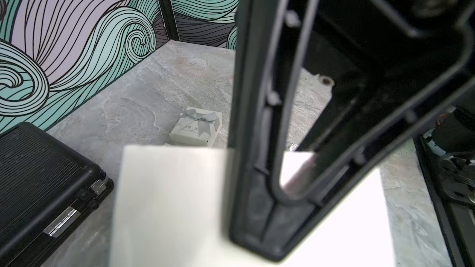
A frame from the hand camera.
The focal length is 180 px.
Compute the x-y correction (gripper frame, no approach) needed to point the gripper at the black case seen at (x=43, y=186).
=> Aligning the claw with the black case seen at (x=43, y=186) in gripper coordinates takes 255 millimeters left and 90 millimeters down.
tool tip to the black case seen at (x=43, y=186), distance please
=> The fingertips are 295 millimeters from the black case seen at (x=43, y=186).
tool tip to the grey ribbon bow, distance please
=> The fingertips are 276 millimeters from the grey ribbon bow.
